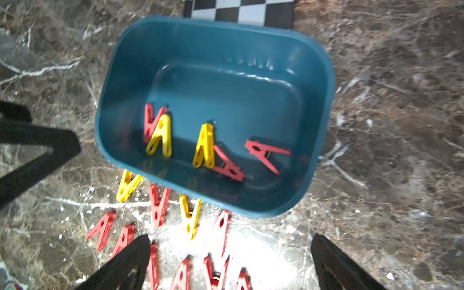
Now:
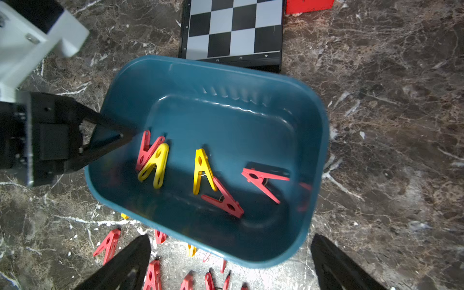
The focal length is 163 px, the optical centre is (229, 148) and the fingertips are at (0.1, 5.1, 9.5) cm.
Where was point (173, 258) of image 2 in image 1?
[170, 242]
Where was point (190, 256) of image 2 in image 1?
[188, 241]
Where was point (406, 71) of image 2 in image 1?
[418, 59]
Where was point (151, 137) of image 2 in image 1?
[154, 111]
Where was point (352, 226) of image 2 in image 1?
[354, 213]
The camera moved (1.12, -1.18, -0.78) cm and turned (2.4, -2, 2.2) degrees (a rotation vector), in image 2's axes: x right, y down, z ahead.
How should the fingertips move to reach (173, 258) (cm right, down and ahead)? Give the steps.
In image 1: (170, 242)
Lens distortion: small
Without the rotation = (170, 242) rotated by (-2.4, 2, -2.2) degrees = (179, 252)
Parallax in x = 179 − 173 = 6 px, too small to triangulate
Estimated depth ≈ 23.9 cm
Right of the camera ≈ -8.2 cm
Down from the camera ≈ 15.0 cm
From the fingertips = (right, down, depth) − fingertips = (-8.2, 15.0, 23.9) − (0.1, 5.1, 9.5) = (-8.3, 9.9, 14.4) cm
If I closed now, would that point be between the fingertips? no
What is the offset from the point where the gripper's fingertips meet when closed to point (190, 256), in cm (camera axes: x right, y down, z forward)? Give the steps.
In image 1: (188, 241)
Lens distortion: small
Without the rotation = (188, 241) rotated by (-2.4, 2, -2.2) degrees = (197, 251)
Parallax in x = 197 − 190 = 7 px, too small to triangulate
Estimated depth ≈ 23.1 cm
Right of the camera ≈ -5.5 cm
Down from the camera ≈ 14.2 cm
From the fingertips = (right, down, depth) − fingertips = (-5.5, 14.2, 23.1) − (0.1, 5.1, 9.5) = (-5.6, 9.1, 13.6) cm
If I closed now, would that point be between the fingertips? no
